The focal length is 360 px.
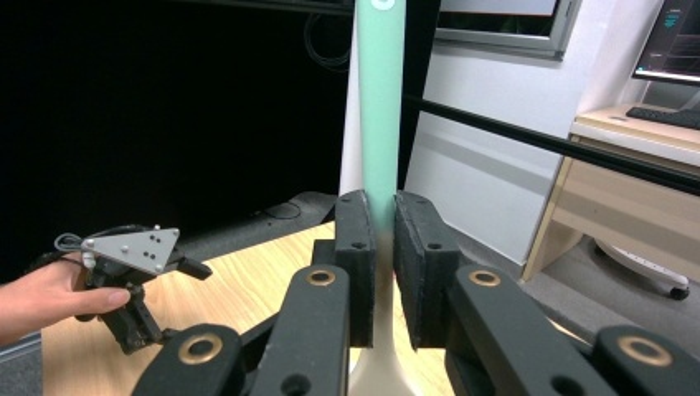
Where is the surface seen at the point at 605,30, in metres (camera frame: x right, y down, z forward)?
(0.827, -0.541, 1.151)

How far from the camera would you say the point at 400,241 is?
94 millimetres

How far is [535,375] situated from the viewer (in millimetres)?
47

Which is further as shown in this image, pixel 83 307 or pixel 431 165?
pixel 431 165

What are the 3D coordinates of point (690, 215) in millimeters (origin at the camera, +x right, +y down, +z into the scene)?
(1047, 54, 1093)

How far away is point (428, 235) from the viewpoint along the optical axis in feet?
0.266

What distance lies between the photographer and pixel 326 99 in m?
1.656

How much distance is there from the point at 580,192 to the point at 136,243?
57.01 inches

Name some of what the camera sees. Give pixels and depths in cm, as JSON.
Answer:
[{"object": "teal handle", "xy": [380, 108], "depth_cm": 8.8}]

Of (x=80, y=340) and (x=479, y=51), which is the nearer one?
(x=80, y=340)

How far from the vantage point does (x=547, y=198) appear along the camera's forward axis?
4.678 ft

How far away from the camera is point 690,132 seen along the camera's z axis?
3.794ft

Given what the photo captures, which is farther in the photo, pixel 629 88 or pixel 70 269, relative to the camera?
pixel 629 88

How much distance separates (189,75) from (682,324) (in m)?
2.079

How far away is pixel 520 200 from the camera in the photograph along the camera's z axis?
1520mm

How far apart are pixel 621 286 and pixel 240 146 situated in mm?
1774

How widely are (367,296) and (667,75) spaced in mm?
1791

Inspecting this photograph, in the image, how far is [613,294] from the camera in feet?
5.038
